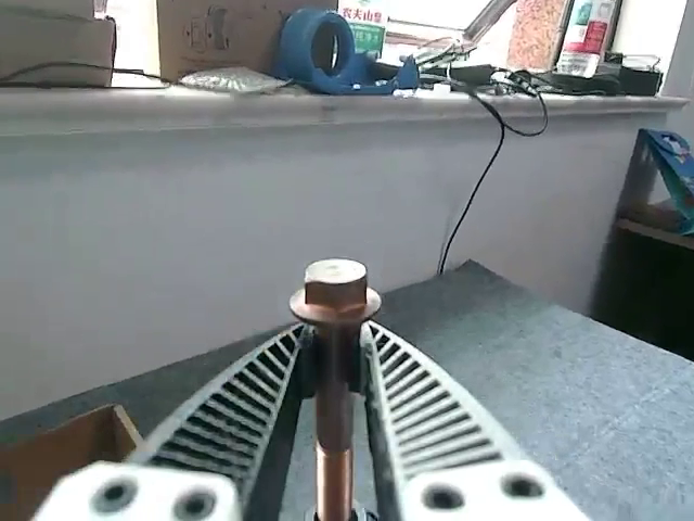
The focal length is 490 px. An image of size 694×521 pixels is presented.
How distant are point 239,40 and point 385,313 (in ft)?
1.109

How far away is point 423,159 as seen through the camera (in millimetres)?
629

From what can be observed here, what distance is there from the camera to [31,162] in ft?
1.142

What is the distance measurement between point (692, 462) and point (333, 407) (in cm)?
44.6

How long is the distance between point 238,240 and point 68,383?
0.197 m

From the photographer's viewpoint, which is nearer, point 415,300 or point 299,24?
point 299,24

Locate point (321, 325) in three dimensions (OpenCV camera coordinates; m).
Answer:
(-0.004, 0.016, 0.109)

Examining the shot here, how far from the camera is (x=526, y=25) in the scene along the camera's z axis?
0.950 m

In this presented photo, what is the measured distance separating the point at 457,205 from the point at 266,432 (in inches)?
26.20

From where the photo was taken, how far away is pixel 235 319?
533 millimetres

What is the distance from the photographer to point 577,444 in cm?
42.4

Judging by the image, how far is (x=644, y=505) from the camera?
37.0 cm

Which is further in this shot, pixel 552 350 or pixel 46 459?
pixel 552 350

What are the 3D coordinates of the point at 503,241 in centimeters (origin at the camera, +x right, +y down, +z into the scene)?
(27.0, -2.1, 80.8)

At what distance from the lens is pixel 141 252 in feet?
1.429

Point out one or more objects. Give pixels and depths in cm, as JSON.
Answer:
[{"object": "cardboard box", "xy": [60, 461], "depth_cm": 32.5}, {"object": "copper bolt", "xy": [331, 380], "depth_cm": 11.4}]

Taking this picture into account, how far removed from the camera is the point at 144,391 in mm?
420

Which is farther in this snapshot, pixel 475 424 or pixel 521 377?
pixel 521 377
